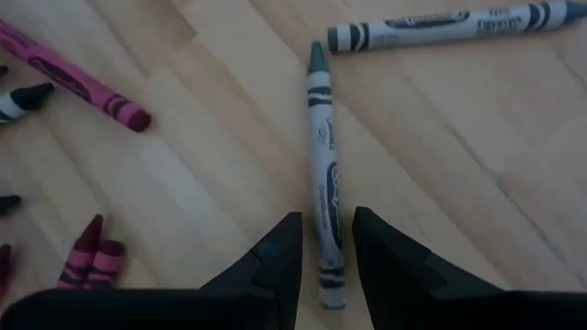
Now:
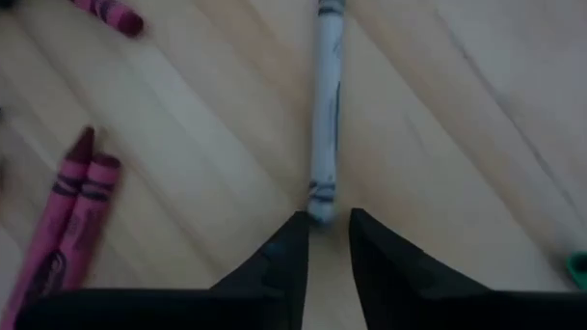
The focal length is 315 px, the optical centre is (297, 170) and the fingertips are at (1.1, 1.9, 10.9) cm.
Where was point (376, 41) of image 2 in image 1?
[366, 126]
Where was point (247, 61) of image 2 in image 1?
[244, 149]
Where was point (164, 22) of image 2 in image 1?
[169, 116]
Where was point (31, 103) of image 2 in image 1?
[48, 194]
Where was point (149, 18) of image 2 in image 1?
[157, 114]
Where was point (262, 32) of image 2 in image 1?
[258, 122]
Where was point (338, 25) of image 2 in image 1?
[328, 112]
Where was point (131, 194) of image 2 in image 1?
[134, 278]
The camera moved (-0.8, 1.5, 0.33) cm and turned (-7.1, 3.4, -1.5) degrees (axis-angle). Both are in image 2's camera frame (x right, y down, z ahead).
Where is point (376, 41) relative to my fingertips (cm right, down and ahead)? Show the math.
Same point in image 1: (366, 126)
Lens distortion: small
Corrected for the turn = (366, 126) rotated by (7.1, -3.4, 1.5) degrees = (350, 88)
Parallax in y = 88 - 41 = 47 px
Pixels from centre = 88 - 170 = -82 px
Depth = (focal length * move down - pixels from centre * move ahead) / parallax = (315 * 1.5 - (-82) * 0.33) / 47 = (472.5 - (-27.06)) / 47 = 499.56 / 47 = 10.6 cm
Right of the camera = (x - centre x) * depth / focal length = (376 - 297) * 10.6 / 315 = 2.7 cm
Down from the camera = (y - centre y) * depth / focal length = (41 - 170) * 10.6 / 315 = -4.3 cm
From the fingertips = (right, down, depth) - fingertips = (2.7, -4.3, 10.6) - (1.1, 1.9, 10.9) = (1.6, -6.2, -0.3) cm
If I closed now, would that point be between the fingertips? no
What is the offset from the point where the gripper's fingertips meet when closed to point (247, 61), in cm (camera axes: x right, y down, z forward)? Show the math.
Same point in image 1: (244, 149)
Lens distortion: small
Corrected for the turn = (244, 149) rotated by (7.1, -3.4, 1.5) degrees = (225, 107)
Parallax in y = 107 - 61 = 46 px
Pixels from centre = 107 - 170 = -63 px
Depth = (focal length * move down - pixels from centre * move ahead) / parallax = (315 * 1.5 - (-63) * 0.33) / 46 = (472.5 - (-20.79)) / 46 = 493.29 / 46 = 10.7 cm
Right of the camera = (x - centre x) * depth / focal length = (247 - 297) * 10.7 / 315 = -1.7 cm
Down from the camera = (y - centre y) * depth / focal length = (61 - 170) * 10.7 / 315 = -3.7 cm
From the fingertips = (right, down, depth) - fingertips = (-1.7, -3.7, 10.7) - (1.1, 1.9, 10.9) = (-2.8, -5.6, -0.2) cm
If I closed now, would that point be between the fingertips? no
